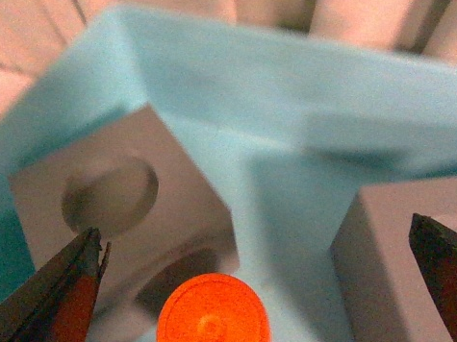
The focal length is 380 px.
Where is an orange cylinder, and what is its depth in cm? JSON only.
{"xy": [214, 328], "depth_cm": 15.1}
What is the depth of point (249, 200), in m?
0.274
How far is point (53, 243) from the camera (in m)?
0.178
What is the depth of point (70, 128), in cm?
25.0
